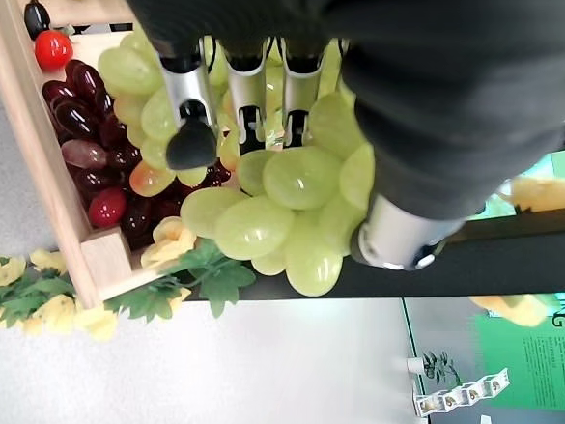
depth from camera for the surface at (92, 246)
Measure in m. 0.185 m
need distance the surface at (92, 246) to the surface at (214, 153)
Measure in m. 0.122 m
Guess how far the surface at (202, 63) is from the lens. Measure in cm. 10.8 cm
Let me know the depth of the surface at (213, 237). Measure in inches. 4.9 in
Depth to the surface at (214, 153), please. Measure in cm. 11.6 cm
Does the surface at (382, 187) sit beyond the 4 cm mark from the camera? yes
